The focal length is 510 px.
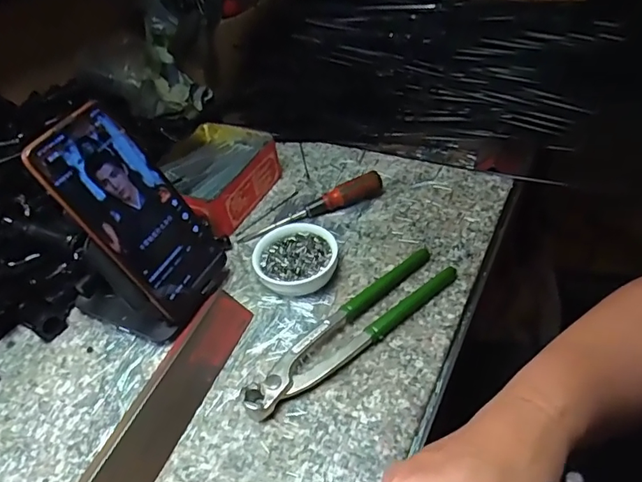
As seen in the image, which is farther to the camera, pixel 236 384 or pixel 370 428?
pixel 236 384

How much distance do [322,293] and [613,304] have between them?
0.22m

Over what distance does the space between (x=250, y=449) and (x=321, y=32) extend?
0.56 m

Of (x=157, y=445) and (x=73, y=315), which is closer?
(x=157, y=445)

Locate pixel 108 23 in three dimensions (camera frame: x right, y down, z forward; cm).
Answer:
(-29.8, -30.4, 71.2)

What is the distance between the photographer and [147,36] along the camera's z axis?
0.74m

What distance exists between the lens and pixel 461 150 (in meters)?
0.60

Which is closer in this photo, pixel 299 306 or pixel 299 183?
pixel 299 306

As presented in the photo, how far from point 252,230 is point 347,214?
0.10m

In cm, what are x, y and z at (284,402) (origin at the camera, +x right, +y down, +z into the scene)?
(-2.6, 11.6, 36.5)

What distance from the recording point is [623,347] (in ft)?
1.00

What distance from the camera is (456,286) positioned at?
42.6cm

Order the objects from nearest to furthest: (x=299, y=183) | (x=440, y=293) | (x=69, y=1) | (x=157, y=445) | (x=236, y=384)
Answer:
(x=157, y=445), (x=236, y=384), (x=440, y=293), (x=299, y=183), (x=69, y=1)

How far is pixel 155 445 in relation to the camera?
34.2 cm

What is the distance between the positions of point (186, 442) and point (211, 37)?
1.804ft

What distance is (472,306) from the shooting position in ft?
1.39

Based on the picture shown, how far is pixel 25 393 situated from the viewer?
40.2 centimetres

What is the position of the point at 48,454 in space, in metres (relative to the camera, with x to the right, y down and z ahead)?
(-0.193, 0.151, 0.361)

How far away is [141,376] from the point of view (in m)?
0.40

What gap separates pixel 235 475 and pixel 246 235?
23.6cm

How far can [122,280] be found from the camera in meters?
0.39

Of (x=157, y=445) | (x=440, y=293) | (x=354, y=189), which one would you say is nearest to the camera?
(x=157, y=445)

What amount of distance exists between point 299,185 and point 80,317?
0.25 m
